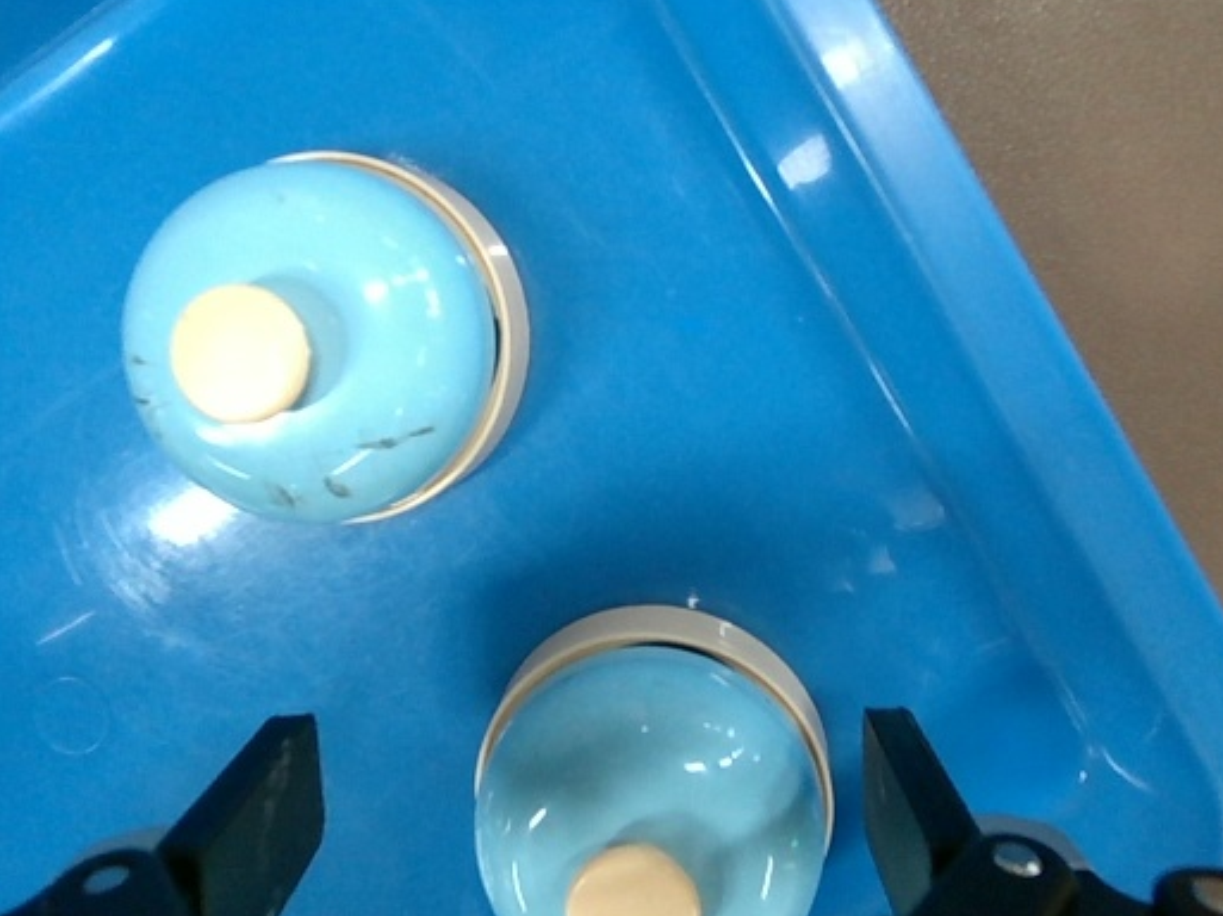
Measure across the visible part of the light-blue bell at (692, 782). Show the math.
Actual size ≈ 6.2 cm
Opposite edges: (475, 782), (830, 782)
Size in pixels = 830 - 475 = 355 px
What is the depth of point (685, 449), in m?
0.169
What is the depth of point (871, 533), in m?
0.168
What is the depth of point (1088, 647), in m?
0.151
